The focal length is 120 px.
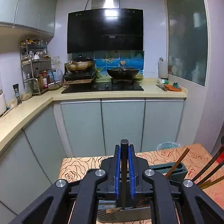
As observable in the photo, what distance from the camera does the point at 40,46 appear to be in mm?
1089

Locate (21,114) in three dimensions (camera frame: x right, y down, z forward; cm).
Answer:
(-61.4, 0.6, 67.5)

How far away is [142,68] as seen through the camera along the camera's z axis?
4.674 ft

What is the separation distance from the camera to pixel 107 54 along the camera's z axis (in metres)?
1.367

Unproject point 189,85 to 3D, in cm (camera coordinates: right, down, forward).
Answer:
(66.7, -24.2, 91.2)

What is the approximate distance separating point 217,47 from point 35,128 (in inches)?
55.01

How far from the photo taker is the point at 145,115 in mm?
1058

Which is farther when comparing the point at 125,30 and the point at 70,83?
the point at 125,30

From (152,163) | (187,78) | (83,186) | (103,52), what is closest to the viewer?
(83,186)

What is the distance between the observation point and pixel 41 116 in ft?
2.760

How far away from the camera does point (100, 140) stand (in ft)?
3.874

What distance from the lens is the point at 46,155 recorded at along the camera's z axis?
848 millimetres

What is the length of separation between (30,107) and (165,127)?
118.2 centimetres

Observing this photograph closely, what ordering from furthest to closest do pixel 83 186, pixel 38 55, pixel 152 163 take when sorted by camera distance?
pixel 38 55 → pixel 152 163 → pixel 83 186

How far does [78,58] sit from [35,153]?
90.9 centimetres

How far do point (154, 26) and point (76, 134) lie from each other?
152.9 centimetres

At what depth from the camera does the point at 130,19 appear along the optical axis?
108.0 cm

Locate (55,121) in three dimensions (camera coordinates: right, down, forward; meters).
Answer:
(-0.535, 0.081, 1.081)

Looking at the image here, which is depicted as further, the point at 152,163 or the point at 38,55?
the point at 38,55

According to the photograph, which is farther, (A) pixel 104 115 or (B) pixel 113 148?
(B) pixel 113 148

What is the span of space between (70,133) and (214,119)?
130.9 cm

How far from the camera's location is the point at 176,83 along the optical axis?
1.057m

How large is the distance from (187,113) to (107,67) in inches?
40.24
